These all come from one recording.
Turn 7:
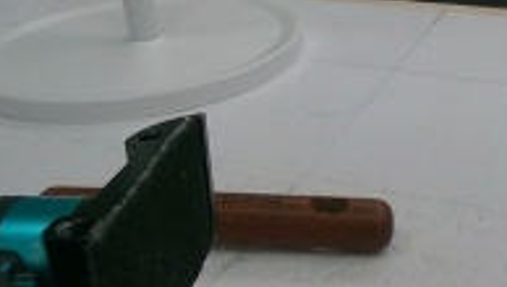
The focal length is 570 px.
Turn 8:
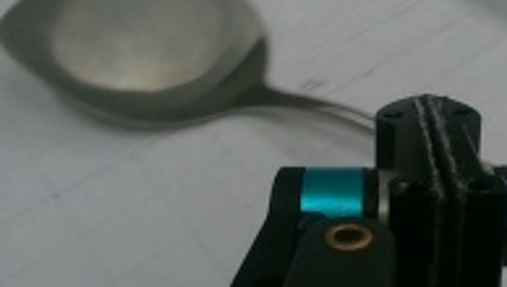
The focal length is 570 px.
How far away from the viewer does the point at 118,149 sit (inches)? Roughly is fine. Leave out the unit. 8
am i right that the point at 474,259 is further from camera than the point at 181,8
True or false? false
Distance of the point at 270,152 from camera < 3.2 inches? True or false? false
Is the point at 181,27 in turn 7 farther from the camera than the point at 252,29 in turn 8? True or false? true
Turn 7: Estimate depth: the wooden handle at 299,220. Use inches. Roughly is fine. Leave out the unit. 8
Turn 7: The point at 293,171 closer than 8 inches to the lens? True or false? false
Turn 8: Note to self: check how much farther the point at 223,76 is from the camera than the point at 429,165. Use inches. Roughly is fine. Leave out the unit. 5
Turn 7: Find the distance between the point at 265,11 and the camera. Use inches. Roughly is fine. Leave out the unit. 17
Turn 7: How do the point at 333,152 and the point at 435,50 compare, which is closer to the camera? point at 333,152
